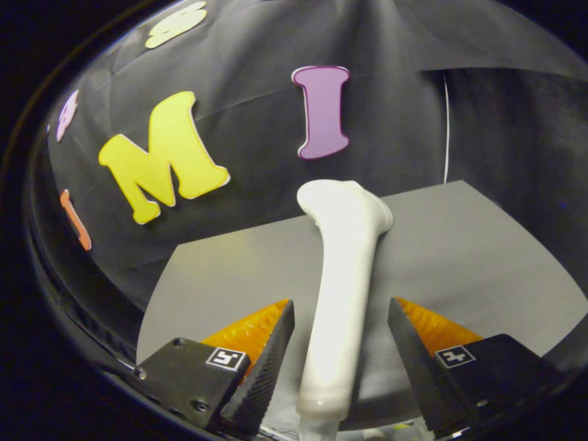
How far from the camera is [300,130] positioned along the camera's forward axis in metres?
0.503

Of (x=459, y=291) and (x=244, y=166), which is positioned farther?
(x=244, y=166)

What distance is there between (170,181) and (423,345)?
611mm

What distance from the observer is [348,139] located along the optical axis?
1.730 feet

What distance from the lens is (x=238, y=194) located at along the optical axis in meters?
0.569

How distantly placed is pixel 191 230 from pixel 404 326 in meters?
0.634

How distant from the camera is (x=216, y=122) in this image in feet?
1.458

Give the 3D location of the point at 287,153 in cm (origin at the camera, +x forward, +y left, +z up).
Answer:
(53.5, 2.4, 20.2)

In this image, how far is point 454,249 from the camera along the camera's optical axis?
0.556ft

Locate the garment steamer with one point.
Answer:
[341, 295]

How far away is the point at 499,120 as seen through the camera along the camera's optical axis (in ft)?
0.732

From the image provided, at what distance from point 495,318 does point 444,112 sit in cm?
56.8

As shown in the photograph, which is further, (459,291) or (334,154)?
(334,154)

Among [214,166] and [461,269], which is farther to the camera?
[214,166]

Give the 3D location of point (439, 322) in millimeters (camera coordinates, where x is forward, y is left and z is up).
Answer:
(85, -78, -68)

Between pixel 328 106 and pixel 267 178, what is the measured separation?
27.2 centimetres

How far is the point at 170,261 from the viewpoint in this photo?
1.067ft

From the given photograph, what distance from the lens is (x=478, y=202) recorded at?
0.214 m
